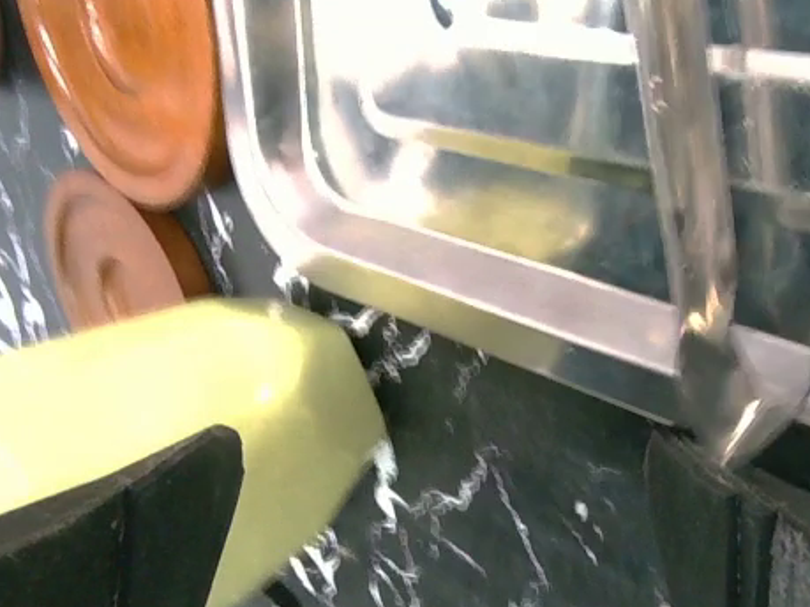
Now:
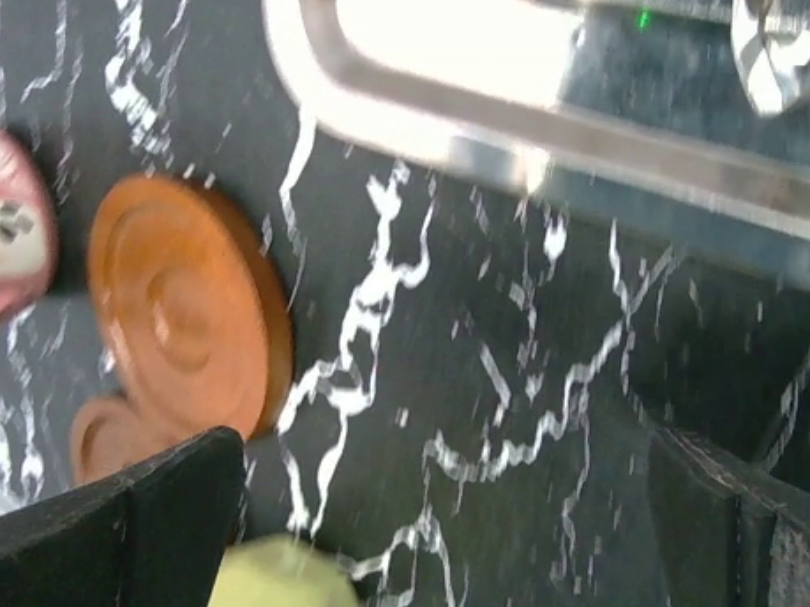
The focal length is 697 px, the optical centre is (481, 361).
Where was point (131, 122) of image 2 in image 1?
out of view
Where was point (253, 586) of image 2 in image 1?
[213, 320]
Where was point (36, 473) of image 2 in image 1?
[38, 320]
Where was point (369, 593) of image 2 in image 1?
[375, 348]
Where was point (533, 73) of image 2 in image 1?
out of view
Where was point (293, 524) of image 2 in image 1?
[280, 280]
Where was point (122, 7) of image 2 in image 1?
out of view
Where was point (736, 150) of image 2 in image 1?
out of view
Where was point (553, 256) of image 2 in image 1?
out of view
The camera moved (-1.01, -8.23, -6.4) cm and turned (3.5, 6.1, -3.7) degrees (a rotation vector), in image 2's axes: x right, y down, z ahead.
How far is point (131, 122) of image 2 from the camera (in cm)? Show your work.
Same point in image 1: out of view, so can't triangulate
Estimated depth ≈ 26.3 cm
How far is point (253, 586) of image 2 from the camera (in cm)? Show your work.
Same point in image 1: (213, 320)
Lens distortion: small
Corrected for the turn = (213, 320) rotated by (-3.5, -6.1, 3.7) degrees = (127, 341)
Disparity in y = 341 − 586 = -245 px
Pixels from centre = 341 − 361 = -20 px
Depth = (focal length × move down − pixels from centre × move ahead) / disparity = (697 × (-8.23) − (-20) × (-6.4)) / (-245) = (-5736.31 − 128) / (-245) = -5864.31 / (-245) = 23.9 cm
